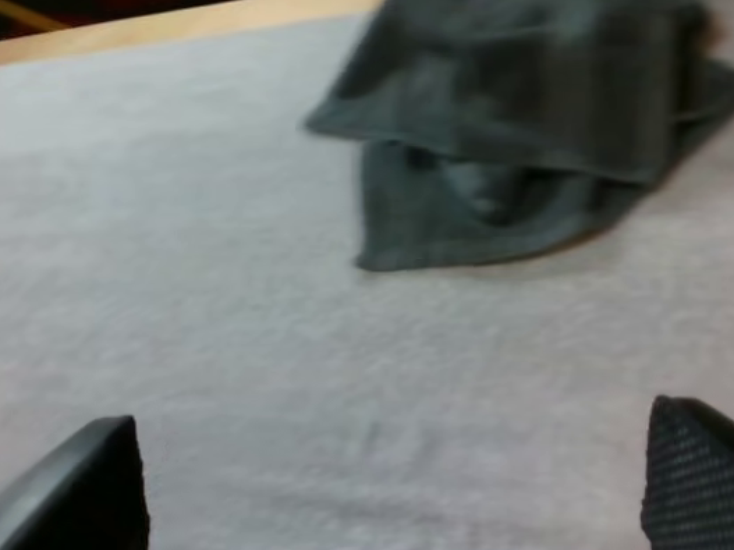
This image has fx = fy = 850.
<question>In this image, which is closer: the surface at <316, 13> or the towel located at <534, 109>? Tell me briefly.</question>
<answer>The towel located at <534, 109>, I think.</answer>
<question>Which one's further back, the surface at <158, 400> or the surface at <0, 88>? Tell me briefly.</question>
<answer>Looks like the surface at <0, 88>.</answer>
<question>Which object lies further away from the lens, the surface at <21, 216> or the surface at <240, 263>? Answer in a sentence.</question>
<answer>I think the surface at <21, 216>.</answer>
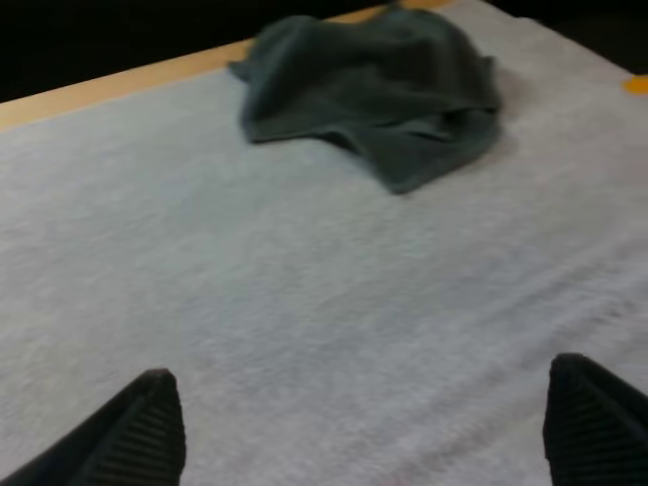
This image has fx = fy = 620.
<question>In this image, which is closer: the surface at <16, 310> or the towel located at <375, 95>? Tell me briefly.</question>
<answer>The surface at <16, 310>, I think.</answer>
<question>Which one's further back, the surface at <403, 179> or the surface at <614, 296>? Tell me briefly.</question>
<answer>Looks like the surface at <403, 179>.</answer>
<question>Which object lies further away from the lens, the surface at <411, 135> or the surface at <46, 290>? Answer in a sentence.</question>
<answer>I think the surface at <411, 135>.</answer>
